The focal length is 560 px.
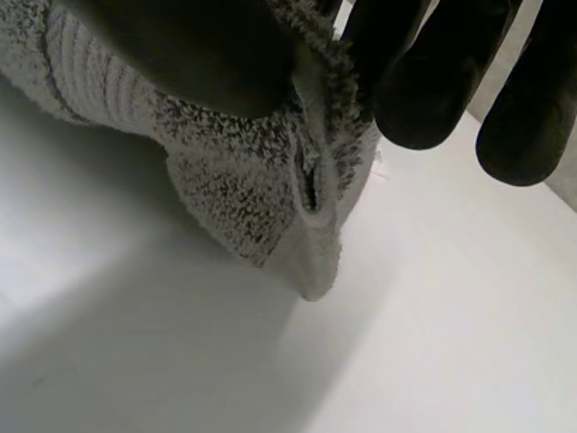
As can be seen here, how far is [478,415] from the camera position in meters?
0.279

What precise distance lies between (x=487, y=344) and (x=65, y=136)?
0.834 feet

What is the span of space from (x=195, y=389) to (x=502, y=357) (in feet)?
0.661

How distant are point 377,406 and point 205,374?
0.269 feet

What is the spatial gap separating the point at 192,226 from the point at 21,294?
82 millimetres

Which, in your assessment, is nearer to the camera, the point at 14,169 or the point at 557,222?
the point at 14,169

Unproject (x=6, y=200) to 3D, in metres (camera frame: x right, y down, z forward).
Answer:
(-0.104, -0.006, 0.215)

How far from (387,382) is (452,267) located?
0.127 metres

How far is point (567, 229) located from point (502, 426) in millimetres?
336

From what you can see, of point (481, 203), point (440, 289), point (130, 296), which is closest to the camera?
point (130, 296)

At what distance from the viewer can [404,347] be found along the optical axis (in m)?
0.283

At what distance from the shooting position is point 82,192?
0.238 metres

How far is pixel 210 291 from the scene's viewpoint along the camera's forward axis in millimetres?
241

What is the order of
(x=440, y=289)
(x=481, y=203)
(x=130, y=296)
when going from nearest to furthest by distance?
1. (x=130, y=296)
2. (x=440, y=289)
3. (x=481, y=203)

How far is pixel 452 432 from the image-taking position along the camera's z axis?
0.859 feet

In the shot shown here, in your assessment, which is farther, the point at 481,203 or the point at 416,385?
the point at 481,203

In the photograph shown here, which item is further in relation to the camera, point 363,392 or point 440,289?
point 440,289

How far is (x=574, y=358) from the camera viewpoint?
0.374 m

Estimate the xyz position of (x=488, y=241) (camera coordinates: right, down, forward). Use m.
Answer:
(0.157, 0.020, 0.424)

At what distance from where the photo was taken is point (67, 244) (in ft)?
0.715

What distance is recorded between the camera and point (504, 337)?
0.340m

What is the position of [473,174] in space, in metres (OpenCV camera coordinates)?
(0.175, -0.040, 0.511)

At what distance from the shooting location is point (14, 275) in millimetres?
198
